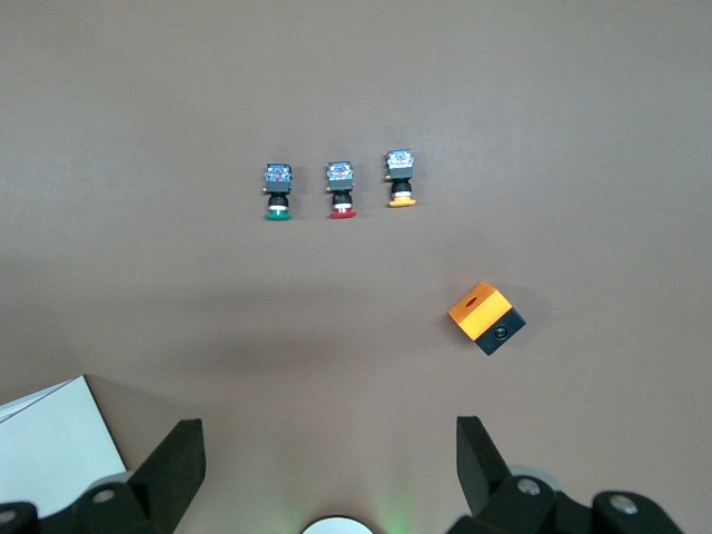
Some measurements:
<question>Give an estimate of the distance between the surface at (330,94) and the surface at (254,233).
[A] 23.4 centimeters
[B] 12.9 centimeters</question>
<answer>A</answer>
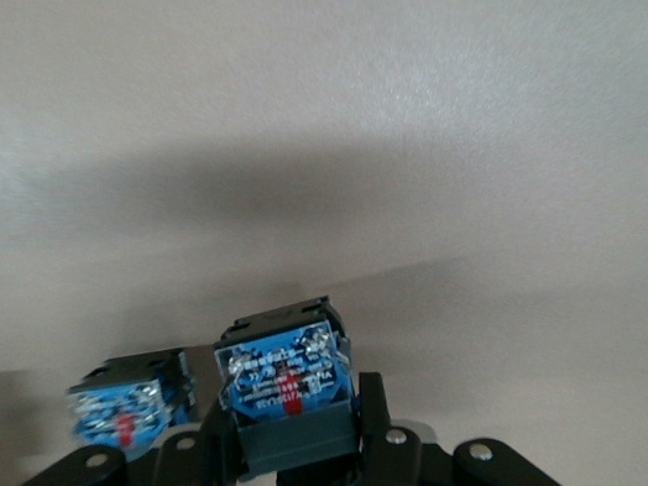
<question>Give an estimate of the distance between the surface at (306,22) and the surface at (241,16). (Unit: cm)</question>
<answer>2.3 centimeters.</answer>
